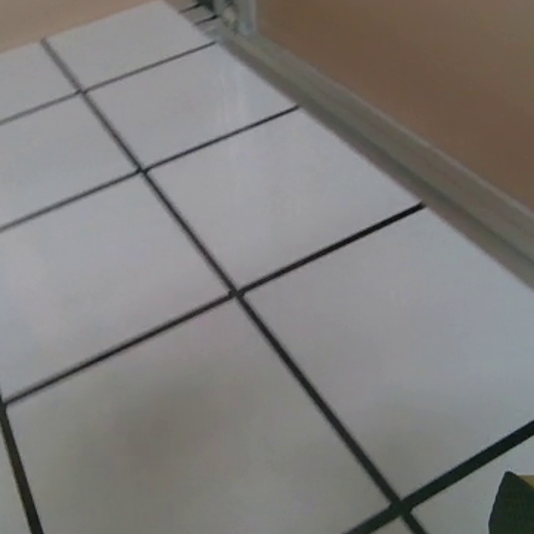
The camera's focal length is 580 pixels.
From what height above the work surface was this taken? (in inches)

Roughly 7 inches.

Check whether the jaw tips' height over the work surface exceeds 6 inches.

Nope.

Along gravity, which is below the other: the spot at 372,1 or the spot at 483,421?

The spot at 483,421.

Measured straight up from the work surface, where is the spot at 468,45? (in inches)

Roughly 1 inch.

